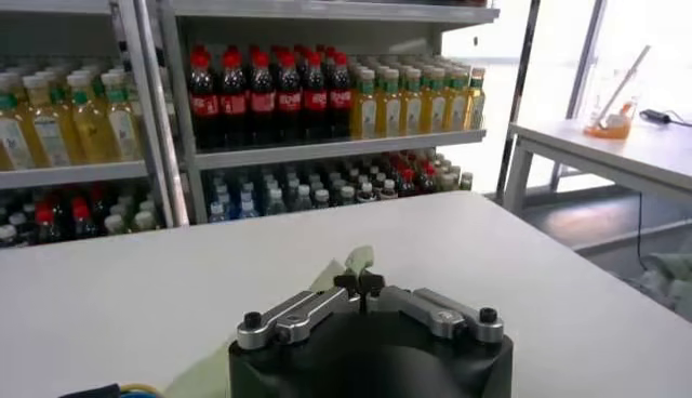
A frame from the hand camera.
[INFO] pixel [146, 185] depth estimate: 1102 mm
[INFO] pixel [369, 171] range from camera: 1259 mm
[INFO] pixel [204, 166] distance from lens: 916 mm
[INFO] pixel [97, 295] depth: 325 mm
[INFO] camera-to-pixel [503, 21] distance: 1689 mm
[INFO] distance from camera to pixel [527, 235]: 438 mm
